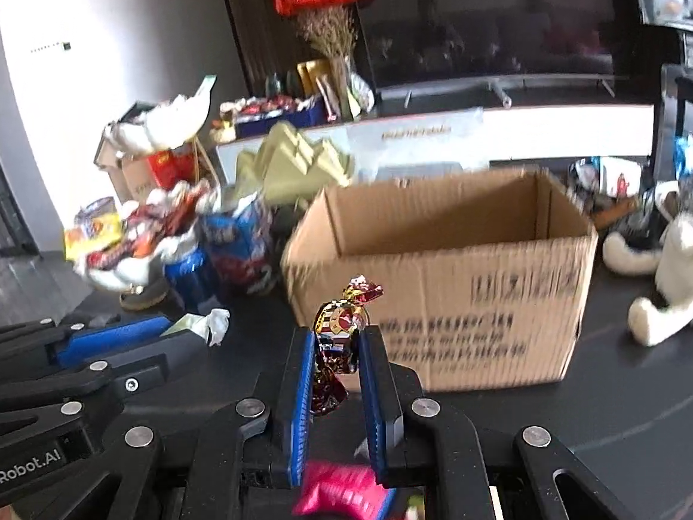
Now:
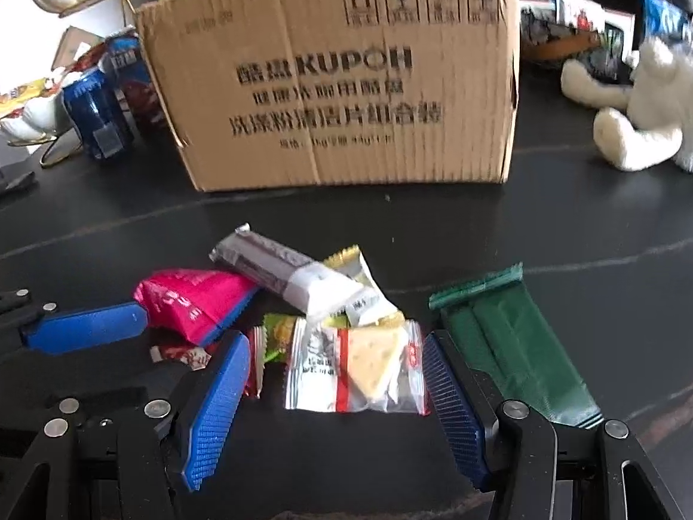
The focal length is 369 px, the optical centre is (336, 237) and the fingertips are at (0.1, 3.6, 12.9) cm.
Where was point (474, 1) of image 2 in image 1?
[562, 282]
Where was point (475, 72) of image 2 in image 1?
[554, 324]
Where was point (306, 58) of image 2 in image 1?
[437, 321]
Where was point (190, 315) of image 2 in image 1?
[363, 507]
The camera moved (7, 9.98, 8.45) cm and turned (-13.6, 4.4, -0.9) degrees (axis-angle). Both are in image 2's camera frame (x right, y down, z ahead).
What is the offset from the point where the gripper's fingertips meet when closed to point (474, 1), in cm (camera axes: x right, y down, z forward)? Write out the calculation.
Same point in image 1: (562, 282)
Lens distortion: too large to triangulate
Depth ~ 15.0 cm
Right of the camera ~ 7.0 cm
Down from the camera ~ -12.0 cm
From the fingertips = (right, down, depth) - fingertips = (7.0, -12.0, 15.0) - (0.1, 3.6, 12.9) = (6.9, -15.6, 2.1) cm
Is that point where the fingertips would close? no
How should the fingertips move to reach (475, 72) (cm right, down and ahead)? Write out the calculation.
Same point in image 1: (554, 324)
Lens distortion: too large to triangulate
Depth ~ 17.9 cm
Right of the camera ~ 7.7 cm
Down from the camera ~ -9.1 cm
From the fingertips = (right, down, depth) - fingertips = (7.7, -9.1, 17.9) - (0.1, 3.6, 12.9) = (7.6, -12.7, 5.0) cm
Is that point where the fingertips would close? no
